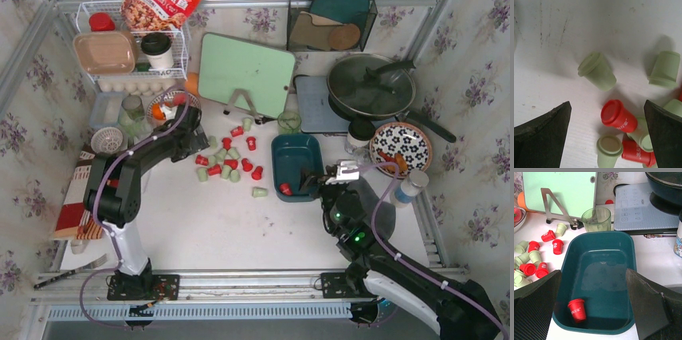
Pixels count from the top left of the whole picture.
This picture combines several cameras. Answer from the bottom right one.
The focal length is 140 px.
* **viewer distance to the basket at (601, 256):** 39.6cm
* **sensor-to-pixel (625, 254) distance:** 38.1cm
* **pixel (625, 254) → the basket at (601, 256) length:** 6.8cm
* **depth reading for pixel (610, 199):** 60.8cm
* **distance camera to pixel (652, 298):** 8.3cm
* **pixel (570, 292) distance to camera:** 33.1cm
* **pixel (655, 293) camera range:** 8.2cm
